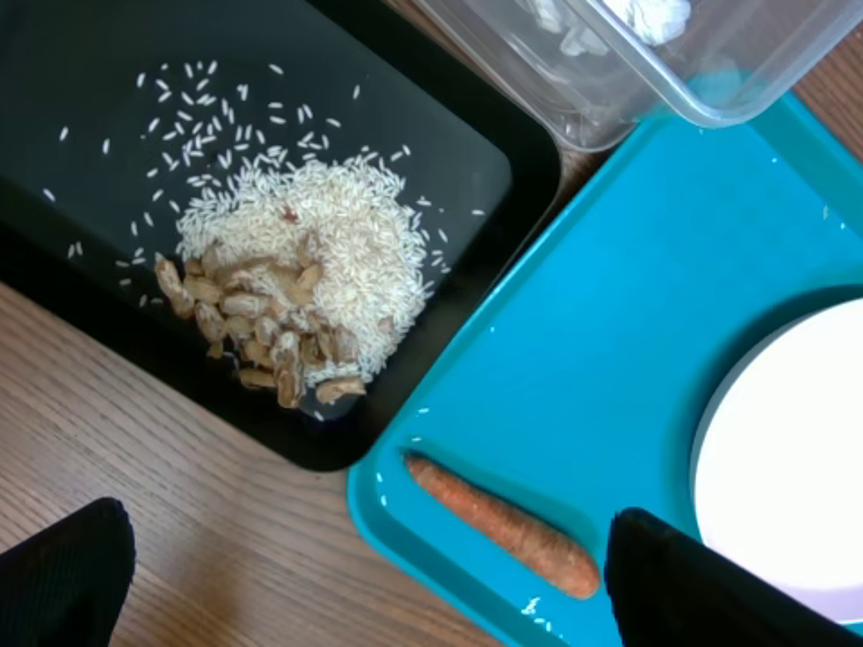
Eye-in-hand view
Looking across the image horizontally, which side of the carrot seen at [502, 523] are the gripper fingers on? left
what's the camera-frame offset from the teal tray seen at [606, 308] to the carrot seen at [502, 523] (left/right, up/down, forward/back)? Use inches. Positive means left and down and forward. [+2.1, +4.4, +0.1]
